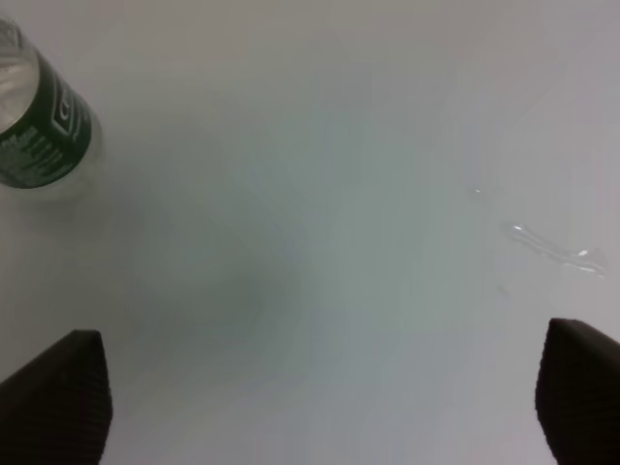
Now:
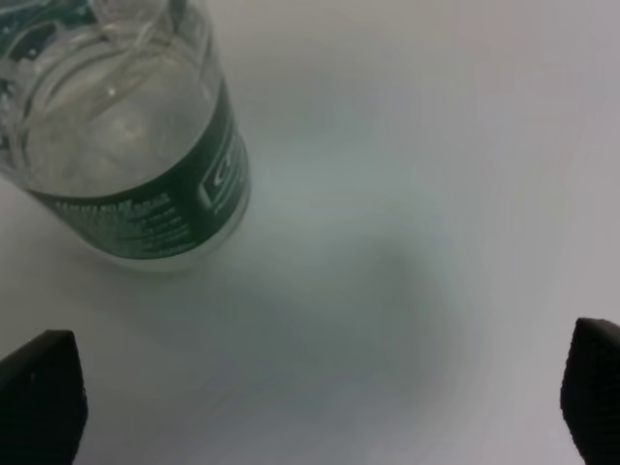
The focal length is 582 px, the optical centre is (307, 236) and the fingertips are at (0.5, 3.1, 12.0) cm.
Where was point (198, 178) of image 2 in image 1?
[48, 115]
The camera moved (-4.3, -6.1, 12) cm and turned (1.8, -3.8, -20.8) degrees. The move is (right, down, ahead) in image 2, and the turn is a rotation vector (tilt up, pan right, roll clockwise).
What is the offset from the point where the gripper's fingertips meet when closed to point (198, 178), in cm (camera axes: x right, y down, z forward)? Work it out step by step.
In image 1: (48, 115)
Lens distortion: small
Corrected for the turn = (48, 115) rotated by (-1.8, 3.8, 20.8) degrees = (148, 62)
Disparity in y = 62 - 178 = -116 px
Pixels from centre = 62 - 236 = -174 px
Depth = (focal length * move down - pixels from centre * move ahead) / disparity = (582 * (-6.1) - (-174) * 12) / (-116) = (-3550.2 - (-2088)) / (-116) = -1462.2 / (-116) = 12.6 cm
Right of the camera = (x - centre x) * depth / focal length = (198 - 307) * 12.6 / 582 = -2.4 cm
Down from the camera = (y - centre y) * depth / focal length = (178 - 236) * 12.6 / 582 = -1.3 cm
From the fingertips = (right, down, depth) - fingertips = (-2.4, -1.3, 12.6) - (0.5, 3.1, 12.0) = (-2.9, -4.4, 0.6) cm
Would the fingertips close on that exact spot? no
